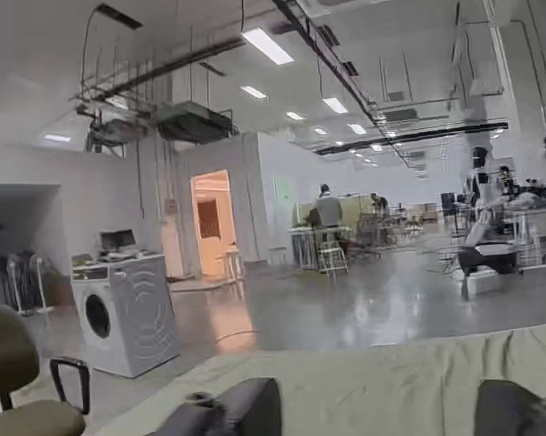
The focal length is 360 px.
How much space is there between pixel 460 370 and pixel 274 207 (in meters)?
6.983

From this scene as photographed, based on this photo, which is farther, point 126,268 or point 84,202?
point 84,202

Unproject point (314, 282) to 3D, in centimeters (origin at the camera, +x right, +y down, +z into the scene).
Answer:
(62.1, 100.5, 555.1)

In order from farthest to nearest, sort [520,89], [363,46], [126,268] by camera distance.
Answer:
[363,46] > [520,89] > [126,268]

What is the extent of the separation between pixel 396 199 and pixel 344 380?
6.692 metres

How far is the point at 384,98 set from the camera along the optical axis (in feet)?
26.304

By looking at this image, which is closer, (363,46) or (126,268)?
(126,268)

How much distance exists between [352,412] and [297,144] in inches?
322.87

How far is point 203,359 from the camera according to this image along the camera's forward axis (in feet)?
9.190

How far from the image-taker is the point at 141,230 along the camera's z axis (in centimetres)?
805.6

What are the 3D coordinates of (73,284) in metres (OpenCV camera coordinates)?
(-1.681, 0.513, 2.754)

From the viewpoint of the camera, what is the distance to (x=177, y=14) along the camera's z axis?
6.203m

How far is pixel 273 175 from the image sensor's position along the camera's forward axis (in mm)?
7933

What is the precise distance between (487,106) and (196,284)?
22.985 ft

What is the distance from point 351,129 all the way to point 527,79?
4032mm

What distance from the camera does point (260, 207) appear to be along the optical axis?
7.634 m

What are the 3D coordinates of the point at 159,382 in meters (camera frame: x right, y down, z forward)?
(-0.858, 1.122, 2.361)

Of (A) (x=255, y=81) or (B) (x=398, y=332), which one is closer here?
(B) (x=398, y=332)

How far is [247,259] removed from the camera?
307.24 inches

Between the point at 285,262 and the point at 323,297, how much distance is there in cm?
314.8

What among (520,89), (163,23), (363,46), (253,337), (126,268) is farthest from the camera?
(363,46)

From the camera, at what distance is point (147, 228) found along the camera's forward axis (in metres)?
8.011

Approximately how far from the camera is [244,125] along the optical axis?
330.77 inches
